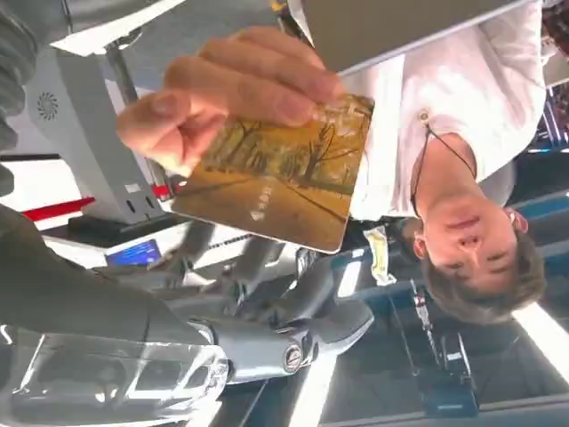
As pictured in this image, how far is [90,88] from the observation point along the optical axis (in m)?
1.321

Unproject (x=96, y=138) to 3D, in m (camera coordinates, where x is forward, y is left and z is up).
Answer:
(1.271, 0.634, 0.253)

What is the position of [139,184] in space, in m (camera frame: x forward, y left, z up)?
(1.340, 0.514, 0.102)

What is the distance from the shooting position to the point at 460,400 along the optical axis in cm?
186.9

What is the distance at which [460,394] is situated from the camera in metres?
1.878

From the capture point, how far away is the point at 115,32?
20.40 inches

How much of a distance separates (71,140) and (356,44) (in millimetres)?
1300

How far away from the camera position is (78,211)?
126.4cm

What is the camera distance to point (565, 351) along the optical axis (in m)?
2.272

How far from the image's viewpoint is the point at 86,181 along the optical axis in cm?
126.7

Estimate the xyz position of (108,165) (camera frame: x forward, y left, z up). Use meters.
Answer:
(1.268, 0.593, 0.160)

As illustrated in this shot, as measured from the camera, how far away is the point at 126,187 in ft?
4.233

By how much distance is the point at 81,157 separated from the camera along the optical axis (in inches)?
49.52
